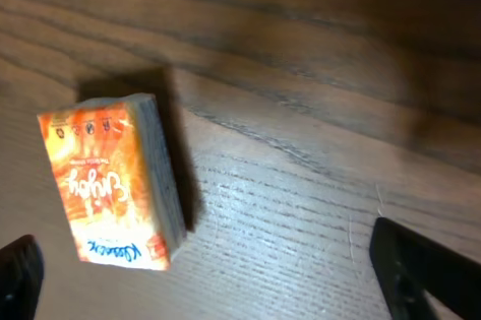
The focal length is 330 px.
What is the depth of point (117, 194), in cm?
13.4
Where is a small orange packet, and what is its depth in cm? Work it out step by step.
Location: (103, 136)
Endpoints: (94, 100), (135, 268)
Size in pixels = sqrt((135 - 94)^2 + (268 - 100)^2) = 173 px
Physical size: about 7.4 cm
Distance = focal length * physical size / size in pixels = 330 * 7.4 / 173 = 14.1 cm
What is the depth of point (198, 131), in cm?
14.3
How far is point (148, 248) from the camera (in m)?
0.138
